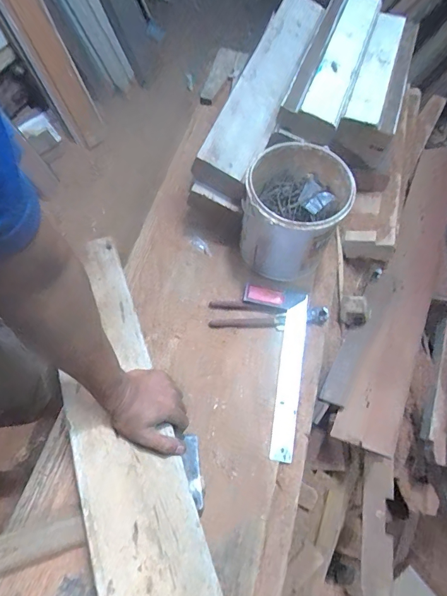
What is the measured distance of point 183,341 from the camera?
0.698 metres

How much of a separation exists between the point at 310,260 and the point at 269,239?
11.6 centimetres

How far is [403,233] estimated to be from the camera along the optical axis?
903 mm

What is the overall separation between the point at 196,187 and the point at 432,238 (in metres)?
0.541

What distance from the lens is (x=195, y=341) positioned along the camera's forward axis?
0.698 m

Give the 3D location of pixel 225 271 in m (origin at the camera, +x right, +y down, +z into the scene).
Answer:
(0.003, -0.053, 0.766)

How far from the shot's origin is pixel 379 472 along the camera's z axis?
795 mm

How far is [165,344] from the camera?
0.697 meters

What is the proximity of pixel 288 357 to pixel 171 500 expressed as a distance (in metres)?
0.311

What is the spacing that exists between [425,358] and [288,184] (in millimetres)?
517

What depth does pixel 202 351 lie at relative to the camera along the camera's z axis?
69.4 centimetres

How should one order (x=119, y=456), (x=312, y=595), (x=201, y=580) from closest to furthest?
(x=201, y=580), (x=119, y=456), (x=312, y=595)

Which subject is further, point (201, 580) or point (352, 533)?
point (352, 533)

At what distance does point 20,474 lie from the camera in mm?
1118

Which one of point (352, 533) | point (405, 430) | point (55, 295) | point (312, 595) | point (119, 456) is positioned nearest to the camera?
point (55, 295)

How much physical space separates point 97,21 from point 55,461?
186.7 cm

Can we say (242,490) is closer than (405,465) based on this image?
Yes

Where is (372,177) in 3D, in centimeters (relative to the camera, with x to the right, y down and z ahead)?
(33.3, -26.9, 85.2)

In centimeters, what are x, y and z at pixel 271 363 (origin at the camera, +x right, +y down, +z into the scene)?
(8.6, 11.9, 69.0)

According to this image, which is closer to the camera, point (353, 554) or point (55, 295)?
point (55, 295)

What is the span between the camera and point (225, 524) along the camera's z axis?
1.902 feet

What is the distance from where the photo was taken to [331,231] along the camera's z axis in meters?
0.634

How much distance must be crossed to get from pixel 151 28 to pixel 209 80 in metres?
1.314
